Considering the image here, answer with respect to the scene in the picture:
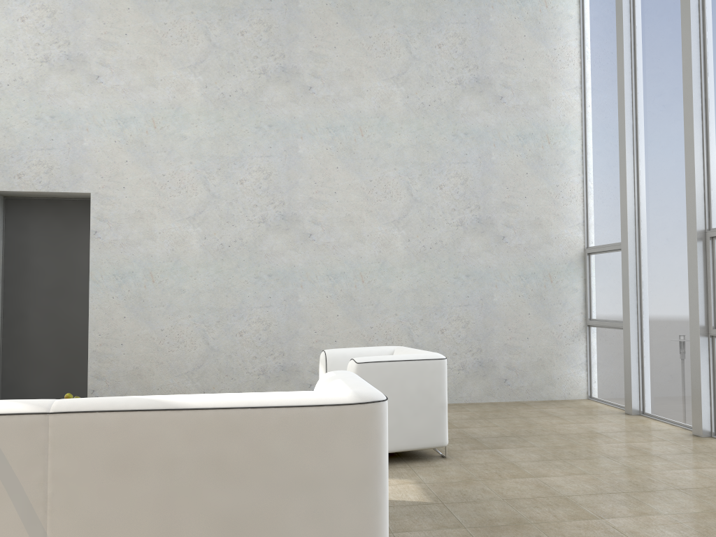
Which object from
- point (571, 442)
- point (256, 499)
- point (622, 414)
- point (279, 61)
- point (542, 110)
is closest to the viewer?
point (256, 499)

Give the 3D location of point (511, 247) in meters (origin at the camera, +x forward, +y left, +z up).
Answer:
(6.57, -1.63, 0.22)

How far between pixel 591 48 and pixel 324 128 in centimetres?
301

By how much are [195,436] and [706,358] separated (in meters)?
4.17

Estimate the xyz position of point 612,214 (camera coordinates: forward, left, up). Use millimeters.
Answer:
(6241, -2565, 545)

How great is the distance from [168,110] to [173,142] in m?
0.32

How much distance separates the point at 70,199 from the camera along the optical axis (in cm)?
620

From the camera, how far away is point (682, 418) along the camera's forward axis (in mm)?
5207

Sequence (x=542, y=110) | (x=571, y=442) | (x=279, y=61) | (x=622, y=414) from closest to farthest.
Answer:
(x=571, y=442)
(x=622, y=414)
(x=279, y=61)
(x=542, y=110)

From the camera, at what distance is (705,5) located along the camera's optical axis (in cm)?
496

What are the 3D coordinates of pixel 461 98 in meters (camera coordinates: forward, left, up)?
(6.56, -1.10, 1.80)

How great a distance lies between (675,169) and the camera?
531cm

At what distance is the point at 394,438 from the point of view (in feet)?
13.3

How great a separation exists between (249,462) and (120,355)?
12.9 ft

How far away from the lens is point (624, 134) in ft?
19.2

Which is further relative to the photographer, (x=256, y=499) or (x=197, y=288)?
(x=197, y=288)

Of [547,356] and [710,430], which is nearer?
[710,430]

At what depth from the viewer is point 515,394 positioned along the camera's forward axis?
6504 mm

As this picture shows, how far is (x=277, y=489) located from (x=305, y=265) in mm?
3905

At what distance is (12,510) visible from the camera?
226 centimetres

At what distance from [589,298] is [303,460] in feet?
16.5

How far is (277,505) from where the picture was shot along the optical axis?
2409mm
